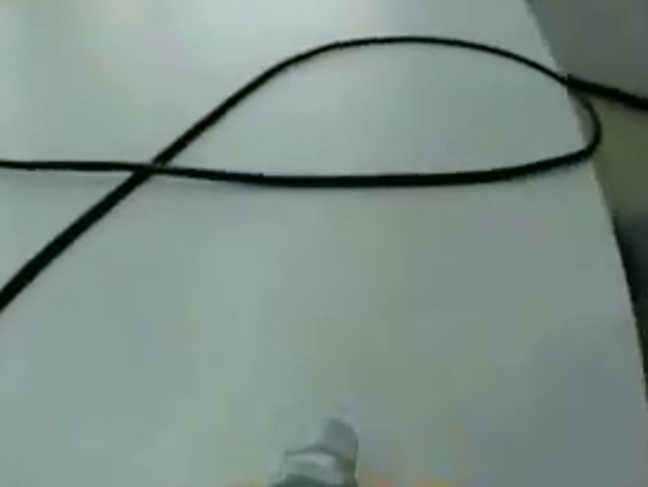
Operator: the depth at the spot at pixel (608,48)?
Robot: 1.987 m
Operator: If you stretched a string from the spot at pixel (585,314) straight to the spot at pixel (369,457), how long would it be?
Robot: 0.122 m
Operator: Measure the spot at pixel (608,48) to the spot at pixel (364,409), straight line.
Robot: 2.467 m
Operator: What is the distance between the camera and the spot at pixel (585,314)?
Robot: 0.206 m
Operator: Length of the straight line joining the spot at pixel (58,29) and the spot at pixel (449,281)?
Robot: 0.530 m
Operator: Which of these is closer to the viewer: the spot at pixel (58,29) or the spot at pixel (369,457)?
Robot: The spot at pixel (369,457)
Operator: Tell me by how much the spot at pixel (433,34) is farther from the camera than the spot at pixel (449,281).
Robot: 0.242 m
